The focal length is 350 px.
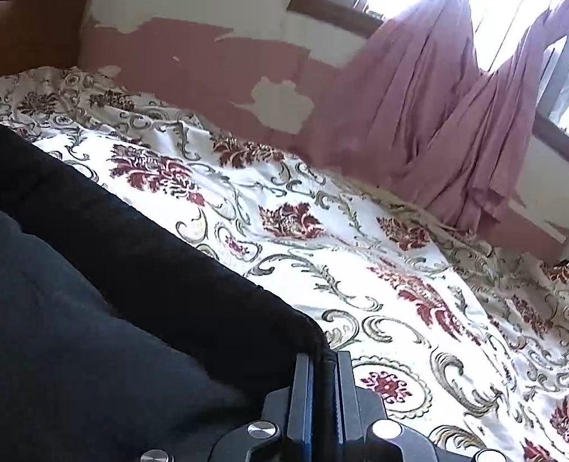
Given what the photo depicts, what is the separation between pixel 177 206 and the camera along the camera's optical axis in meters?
0.454

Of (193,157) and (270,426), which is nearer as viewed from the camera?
(270,426)

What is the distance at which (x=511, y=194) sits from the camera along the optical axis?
38.24 inches

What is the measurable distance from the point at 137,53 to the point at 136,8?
0.214 meters

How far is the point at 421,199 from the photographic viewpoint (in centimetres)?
100.6

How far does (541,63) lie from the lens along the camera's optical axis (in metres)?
0.798

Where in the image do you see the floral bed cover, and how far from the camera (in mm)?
(399,277), 456 mm

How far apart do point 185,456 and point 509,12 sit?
137.0 centimetres

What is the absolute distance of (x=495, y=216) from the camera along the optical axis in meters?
0.958

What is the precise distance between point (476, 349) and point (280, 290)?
265mm

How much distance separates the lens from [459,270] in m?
0.725

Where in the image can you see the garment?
(35, 316)

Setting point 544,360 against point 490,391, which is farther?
point 544,360

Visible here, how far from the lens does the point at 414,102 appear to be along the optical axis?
3.079 feet

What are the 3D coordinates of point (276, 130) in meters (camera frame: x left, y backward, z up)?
(0.032, -1.155, 0.345)

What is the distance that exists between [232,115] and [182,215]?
0.830 metres

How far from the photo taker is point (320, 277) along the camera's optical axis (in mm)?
410

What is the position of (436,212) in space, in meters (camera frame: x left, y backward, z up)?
(-0.462, -0.994, 0.066)

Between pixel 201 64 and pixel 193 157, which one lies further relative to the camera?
pixel 201 64
